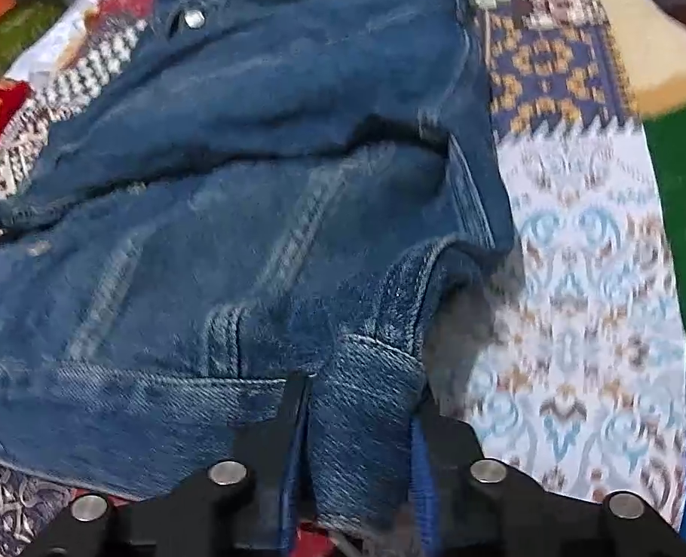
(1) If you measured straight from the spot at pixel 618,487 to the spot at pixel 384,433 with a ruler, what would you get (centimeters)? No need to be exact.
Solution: 8 centimeters
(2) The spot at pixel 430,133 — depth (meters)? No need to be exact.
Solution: 0.23 meters
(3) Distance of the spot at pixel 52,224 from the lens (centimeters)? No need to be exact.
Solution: 32 centimeters
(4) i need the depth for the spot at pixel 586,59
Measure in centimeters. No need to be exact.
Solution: 25 centimeters
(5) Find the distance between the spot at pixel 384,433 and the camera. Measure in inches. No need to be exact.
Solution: 4 inches
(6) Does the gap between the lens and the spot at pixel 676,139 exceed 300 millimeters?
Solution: no
